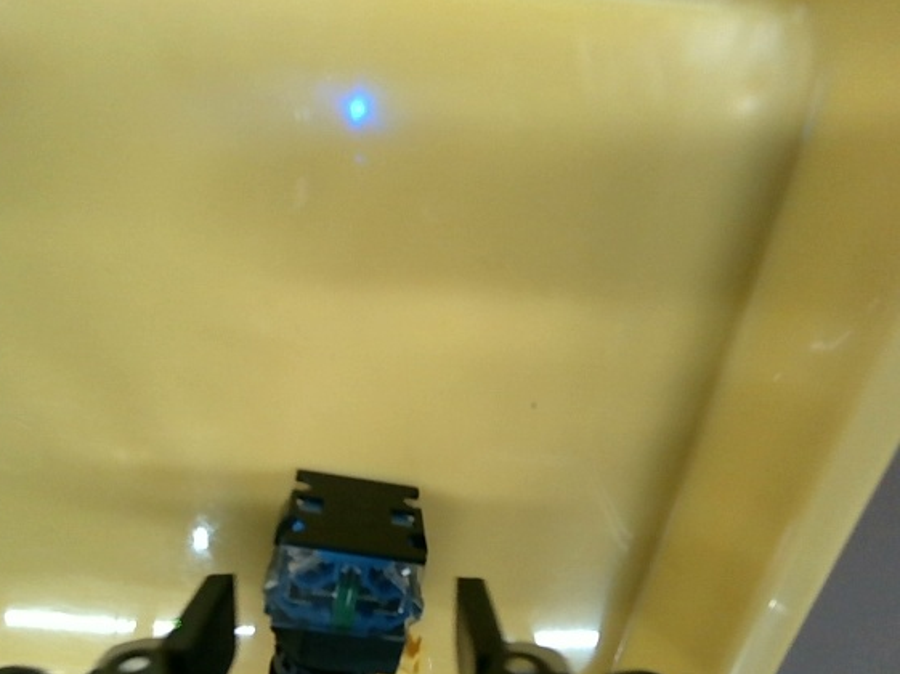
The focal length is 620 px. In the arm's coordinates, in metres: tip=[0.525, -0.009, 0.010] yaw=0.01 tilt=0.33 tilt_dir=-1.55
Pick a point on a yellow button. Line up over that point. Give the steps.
Yellow button: at (344, 615)
Going straight down, the gripper lands at: (349, 610)
Error right in the picture: about -0.001 m
Error up in the picture: about 0.012 m
Picture right, in the arm's axes = (cos(yaw), sin(yaw)) = (cos(0.01), sin(0.01)) = (1.000, 0.010)
Picture up, in the arm's axes = (-sin(yaw), cos(yaw)) = (-0.010, 1.000)
Move = error right * picture right + error up * picture up = -0.001 * (1.000, 0.010) + 0.012 * (-0.010, 1.000) = (-0.001, 0.012) m
Goal = tip + move = (0.525, -0.009) + (-0.001, 0.012) = (0.524, 0.003) m
Distance to move = sqrt((-0.001)^2 + 0.012^2) = 0.012 m
Lined up before the move (within 0.02 m)? 0.012 < 0.02, so yes
